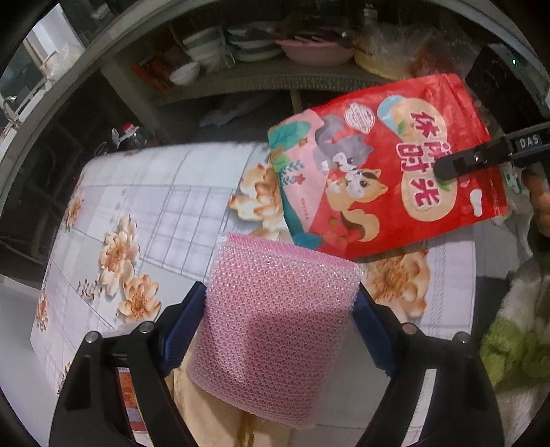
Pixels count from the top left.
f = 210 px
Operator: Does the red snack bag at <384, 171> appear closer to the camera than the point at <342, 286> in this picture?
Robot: no
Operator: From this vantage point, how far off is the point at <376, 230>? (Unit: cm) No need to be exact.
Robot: 14 centimetres
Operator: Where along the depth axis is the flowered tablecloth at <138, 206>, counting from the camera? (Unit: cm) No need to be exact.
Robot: 25 centimetres
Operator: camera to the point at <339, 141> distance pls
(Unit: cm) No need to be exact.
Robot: 15 centimetres
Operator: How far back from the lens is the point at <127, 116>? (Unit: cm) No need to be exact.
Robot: 81 centimetres
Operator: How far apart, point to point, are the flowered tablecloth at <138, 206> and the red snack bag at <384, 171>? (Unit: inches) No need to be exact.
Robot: 12 inches
